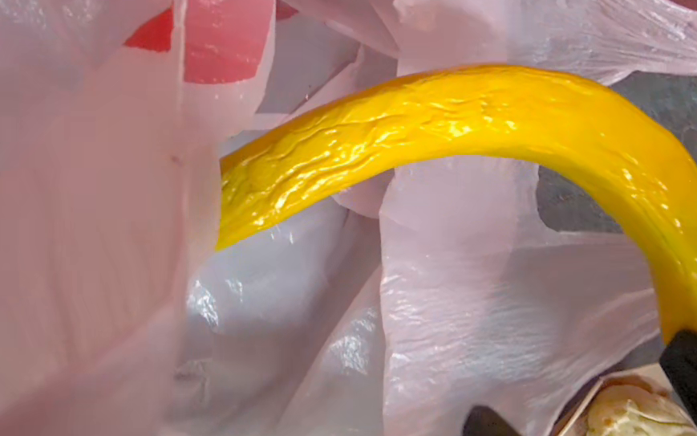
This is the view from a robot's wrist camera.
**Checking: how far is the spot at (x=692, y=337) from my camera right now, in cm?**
20.8 centimeters.

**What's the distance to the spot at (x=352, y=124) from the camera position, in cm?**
Somewhere near 15.8 centimeters.

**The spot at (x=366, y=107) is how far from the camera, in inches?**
About 6.3 inches from the camera.

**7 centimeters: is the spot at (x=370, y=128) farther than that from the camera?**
Yes

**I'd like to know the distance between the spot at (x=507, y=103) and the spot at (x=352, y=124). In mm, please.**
Just about 49 millimeters.

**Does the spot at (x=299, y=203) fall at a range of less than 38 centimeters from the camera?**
Yes

